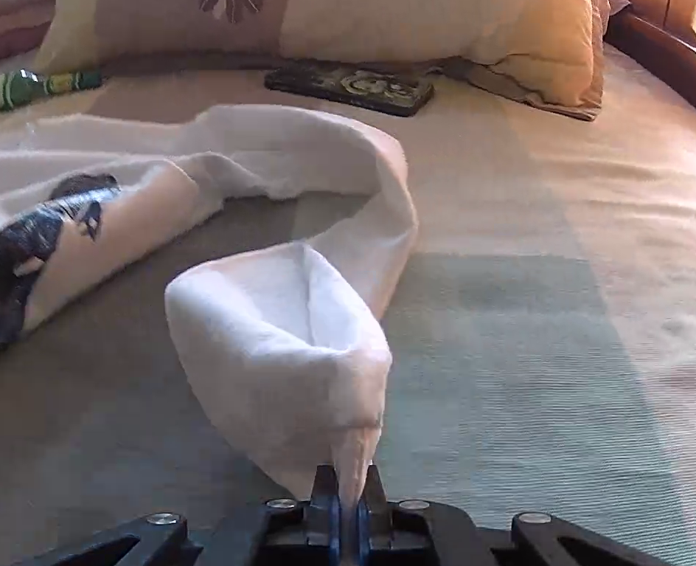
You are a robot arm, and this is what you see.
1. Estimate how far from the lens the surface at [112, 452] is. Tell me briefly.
The camera is 20.7 cm from the surface at [112, 452].
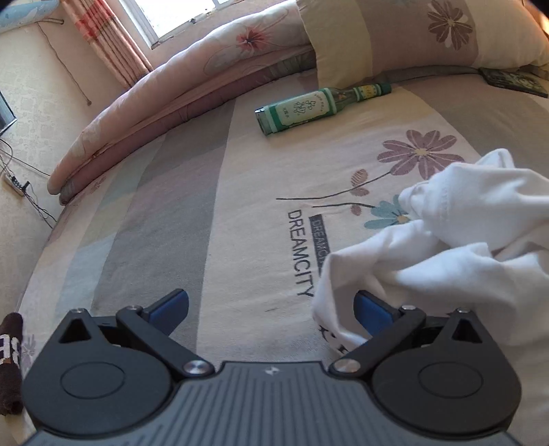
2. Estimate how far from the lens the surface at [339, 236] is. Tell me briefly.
The camera is 23.8 cm from the surface at [339, 236].
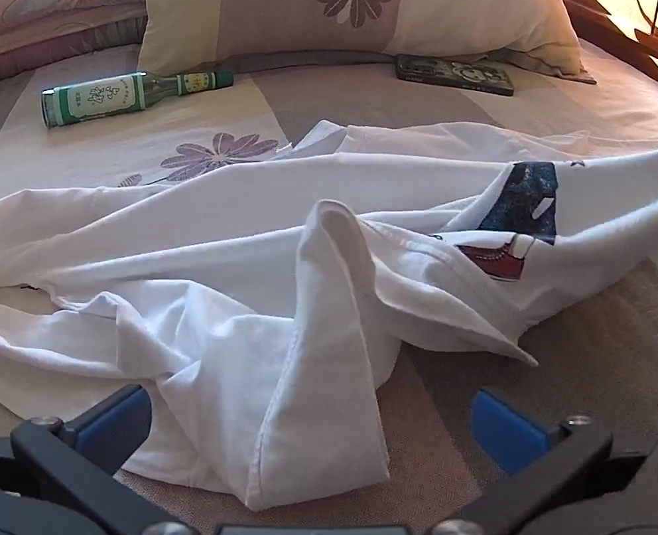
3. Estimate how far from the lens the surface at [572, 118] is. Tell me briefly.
The camera is 56.1 cm from the surface at [572, 118].
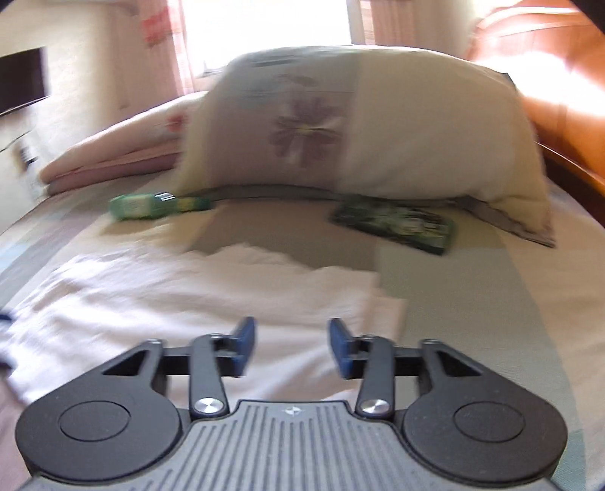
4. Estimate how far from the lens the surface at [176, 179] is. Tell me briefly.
The camera is 50.4 cm from the surface at [176, 179].
